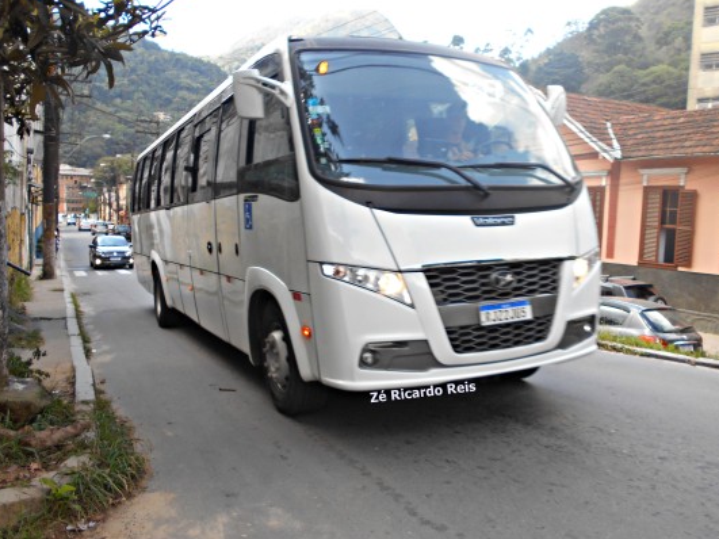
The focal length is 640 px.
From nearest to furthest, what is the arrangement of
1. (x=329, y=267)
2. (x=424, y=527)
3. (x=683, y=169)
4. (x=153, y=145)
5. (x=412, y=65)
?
(x=424, y=527) < (x=329, y=267) < (x=412, y=65) < (x=153, y=145) < (x=683, y=169)

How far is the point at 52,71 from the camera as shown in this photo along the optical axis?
423 centimetres

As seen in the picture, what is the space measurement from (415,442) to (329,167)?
6.71ft

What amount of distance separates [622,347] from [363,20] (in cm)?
536

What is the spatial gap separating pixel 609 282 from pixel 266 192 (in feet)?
34.7

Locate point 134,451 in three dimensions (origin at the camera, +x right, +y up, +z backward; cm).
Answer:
(-157, -127, -452)

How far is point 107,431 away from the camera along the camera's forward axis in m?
4.61

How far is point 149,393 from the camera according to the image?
6.37m

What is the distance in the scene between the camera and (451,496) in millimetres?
3783

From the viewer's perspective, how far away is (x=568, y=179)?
4.76m

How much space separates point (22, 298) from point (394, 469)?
1231 centimetres

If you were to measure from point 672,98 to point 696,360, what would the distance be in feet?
221

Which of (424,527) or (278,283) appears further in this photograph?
(278,283)

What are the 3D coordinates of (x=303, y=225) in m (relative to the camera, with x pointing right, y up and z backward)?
(-0.37, 0.29, -4.32)

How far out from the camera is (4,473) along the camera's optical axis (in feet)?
12.9

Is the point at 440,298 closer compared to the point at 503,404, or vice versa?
the point at 440,298

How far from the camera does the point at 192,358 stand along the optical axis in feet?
26.0

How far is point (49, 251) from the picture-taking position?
20353 mm

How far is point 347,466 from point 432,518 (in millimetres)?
881

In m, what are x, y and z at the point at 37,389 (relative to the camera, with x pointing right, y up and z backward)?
(-2.42, -0.90, -4.88)

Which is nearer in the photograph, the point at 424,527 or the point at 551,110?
the point at 424,527

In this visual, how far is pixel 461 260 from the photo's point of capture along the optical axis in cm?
413

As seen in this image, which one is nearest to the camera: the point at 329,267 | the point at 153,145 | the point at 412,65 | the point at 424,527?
the point at 424,527
